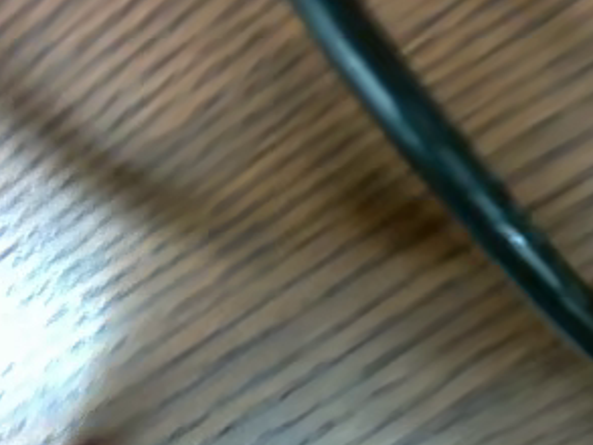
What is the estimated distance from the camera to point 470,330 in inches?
3.32

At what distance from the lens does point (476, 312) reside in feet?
0.274

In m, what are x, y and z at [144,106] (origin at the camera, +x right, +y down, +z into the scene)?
(-0.018, -0.014, 0.084)

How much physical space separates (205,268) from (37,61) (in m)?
0.031

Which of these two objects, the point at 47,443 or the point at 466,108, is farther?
the point at 47,443

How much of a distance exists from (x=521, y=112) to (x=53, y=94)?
0.056 meters

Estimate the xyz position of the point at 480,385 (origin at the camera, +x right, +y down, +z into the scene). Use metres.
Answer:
(0.025, 0.022, 0.086)

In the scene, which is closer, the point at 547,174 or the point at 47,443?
the point at 547,174

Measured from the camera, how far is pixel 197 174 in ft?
0.278

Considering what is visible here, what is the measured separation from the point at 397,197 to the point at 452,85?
0.049 ft

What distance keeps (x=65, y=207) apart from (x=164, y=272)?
0.57 inches

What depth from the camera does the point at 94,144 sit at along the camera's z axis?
0.086 metres

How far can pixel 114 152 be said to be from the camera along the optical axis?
0.281 ft

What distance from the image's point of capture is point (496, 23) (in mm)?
75

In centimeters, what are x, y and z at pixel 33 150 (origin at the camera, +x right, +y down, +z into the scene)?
(-3.2, -0.9, 8.7)

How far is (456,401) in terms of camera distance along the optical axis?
3.44 inches

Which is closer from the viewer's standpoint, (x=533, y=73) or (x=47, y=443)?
(x=533, y=73)

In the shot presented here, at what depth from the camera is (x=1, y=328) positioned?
94 millimetres

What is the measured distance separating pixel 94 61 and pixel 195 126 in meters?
0.014

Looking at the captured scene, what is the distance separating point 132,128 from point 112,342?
2.9 cm

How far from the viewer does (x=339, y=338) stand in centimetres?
8.8
